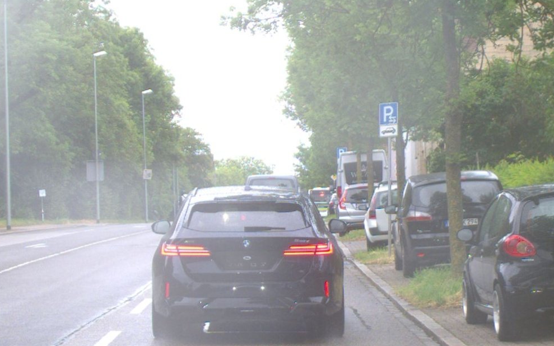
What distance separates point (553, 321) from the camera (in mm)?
17987

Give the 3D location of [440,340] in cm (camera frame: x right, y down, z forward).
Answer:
(161, 165, 1895)

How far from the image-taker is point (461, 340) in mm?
18132

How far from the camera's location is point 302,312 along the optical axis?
17.6 metres

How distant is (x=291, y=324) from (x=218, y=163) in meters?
1.62

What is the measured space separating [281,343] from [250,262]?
2.66 feet

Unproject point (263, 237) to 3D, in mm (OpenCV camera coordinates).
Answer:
(-125, 588, 17730)

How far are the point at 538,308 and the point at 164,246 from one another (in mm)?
3499

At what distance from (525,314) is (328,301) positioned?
1.83 metres

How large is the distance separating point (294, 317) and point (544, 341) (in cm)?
240

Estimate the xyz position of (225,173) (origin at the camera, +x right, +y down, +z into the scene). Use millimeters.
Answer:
(-474, 7, 17715)

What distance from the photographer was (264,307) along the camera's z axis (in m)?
17.7

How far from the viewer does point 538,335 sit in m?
17.9

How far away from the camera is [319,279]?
17.7 metres

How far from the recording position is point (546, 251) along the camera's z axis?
17747 mm

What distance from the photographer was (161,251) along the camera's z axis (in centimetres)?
1770

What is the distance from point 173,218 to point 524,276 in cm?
328

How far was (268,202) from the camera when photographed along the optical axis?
58.5 feet
